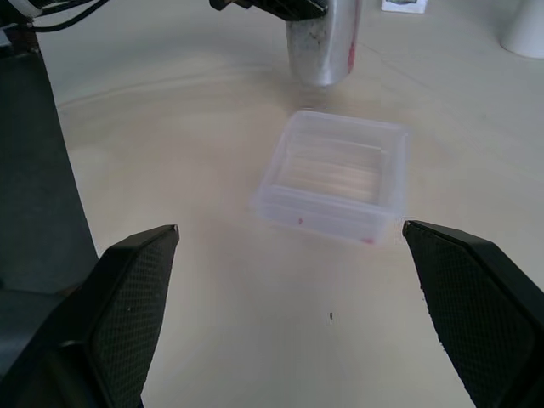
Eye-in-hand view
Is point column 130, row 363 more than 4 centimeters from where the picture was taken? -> Yes.
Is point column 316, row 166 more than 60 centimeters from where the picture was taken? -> No.
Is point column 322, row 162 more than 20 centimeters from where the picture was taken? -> Yes.
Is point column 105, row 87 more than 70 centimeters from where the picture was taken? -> No.
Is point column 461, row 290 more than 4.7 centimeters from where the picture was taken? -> Yes.
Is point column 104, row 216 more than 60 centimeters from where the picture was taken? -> No.
